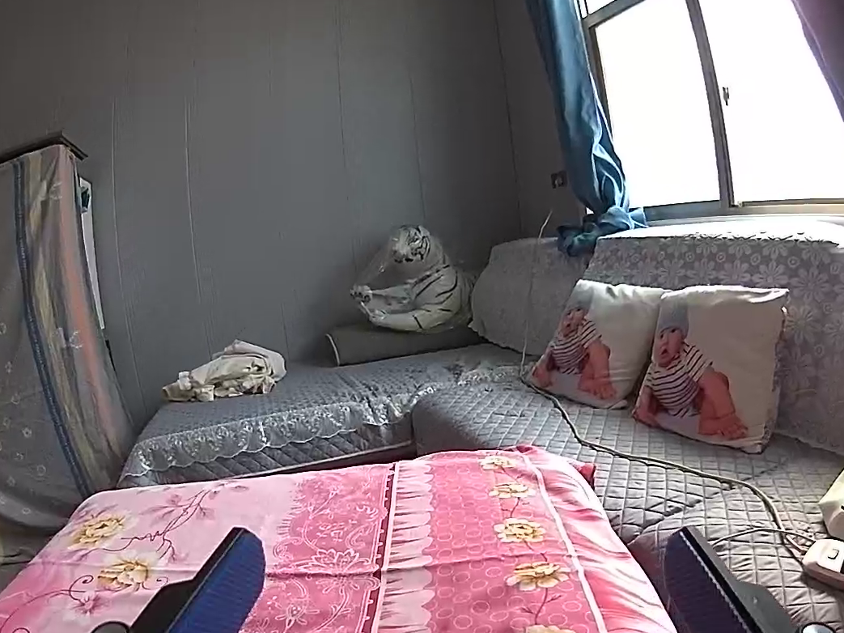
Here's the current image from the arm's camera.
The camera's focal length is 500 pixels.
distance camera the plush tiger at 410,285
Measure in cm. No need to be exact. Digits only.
230
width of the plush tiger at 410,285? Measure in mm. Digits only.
486
